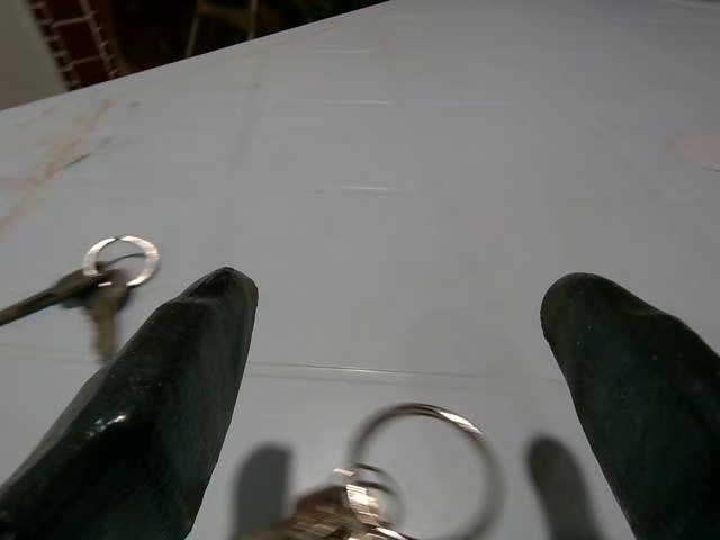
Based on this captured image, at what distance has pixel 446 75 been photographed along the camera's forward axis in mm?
352

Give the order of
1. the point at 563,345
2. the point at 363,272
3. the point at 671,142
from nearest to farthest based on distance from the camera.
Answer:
the point at 563,345 → the point at 363,272 → the point at 671,142

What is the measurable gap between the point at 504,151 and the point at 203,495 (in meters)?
0.241

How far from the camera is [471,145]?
0.267 metres

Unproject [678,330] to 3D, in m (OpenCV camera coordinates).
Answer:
(0.051, 0.011, 0.071)

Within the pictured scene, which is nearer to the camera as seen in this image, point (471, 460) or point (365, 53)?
point (471, 460)

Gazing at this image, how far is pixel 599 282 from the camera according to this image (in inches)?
3.55

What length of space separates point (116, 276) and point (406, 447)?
0.440ft

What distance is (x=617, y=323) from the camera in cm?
7.8

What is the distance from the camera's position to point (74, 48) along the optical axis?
2.046 ft

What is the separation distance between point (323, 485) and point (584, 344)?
0.079 metres

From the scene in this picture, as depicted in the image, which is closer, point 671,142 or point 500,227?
point 500,227

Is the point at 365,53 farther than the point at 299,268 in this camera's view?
Yes

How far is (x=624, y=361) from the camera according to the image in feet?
0.243

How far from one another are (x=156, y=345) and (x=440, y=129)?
25.0cm

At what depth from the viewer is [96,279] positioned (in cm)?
18.1

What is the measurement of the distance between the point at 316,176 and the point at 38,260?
0.134m

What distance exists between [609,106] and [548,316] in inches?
10.63

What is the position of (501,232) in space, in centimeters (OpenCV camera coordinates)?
(6.5, -1.4, 20.6)

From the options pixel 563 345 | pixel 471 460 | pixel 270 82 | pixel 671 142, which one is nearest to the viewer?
pixel 563 345

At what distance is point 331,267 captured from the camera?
190 millimetres

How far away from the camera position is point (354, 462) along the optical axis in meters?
0.128

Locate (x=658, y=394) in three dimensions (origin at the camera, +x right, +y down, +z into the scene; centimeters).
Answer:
(4.4, 1.9, 6.6)
